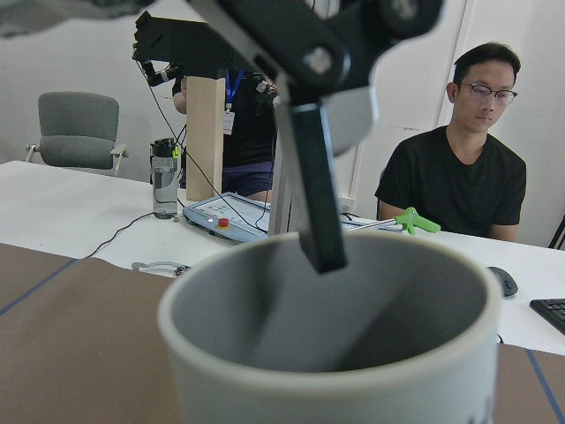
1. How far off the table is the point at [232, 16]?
Approximately 42.0 cm
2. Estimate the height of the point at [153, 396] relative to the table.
Approximately 0.0 cm
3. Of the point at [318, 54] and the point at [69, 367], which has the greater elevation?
The point at [318, 54]
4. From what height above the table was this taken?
Approximately 41.7 cm
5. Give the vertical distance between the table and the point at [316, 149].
Approximately 38.5 cm
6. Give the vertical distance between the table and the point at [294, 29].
Approximately 41.9 cm
